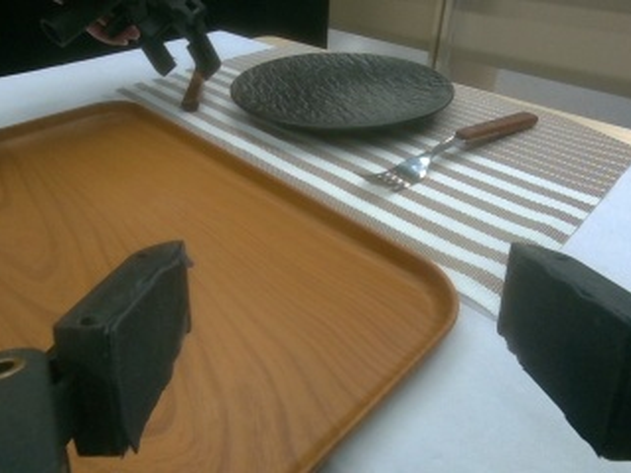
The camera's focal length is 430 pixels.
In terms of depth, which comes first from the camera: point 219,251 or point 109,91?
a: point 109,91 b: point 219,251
b
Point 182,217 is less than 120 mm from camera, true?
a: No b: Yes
a
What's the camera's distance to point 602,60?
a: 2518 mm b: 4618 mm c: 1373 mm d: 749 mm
c
